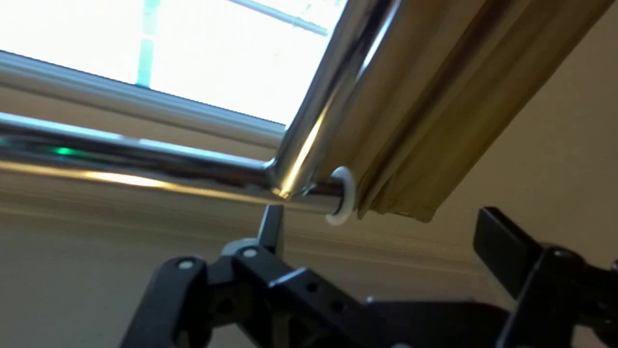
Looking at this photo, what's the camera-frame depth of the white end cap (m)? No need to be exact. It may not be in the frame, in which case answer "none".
Close to 0.22 m.
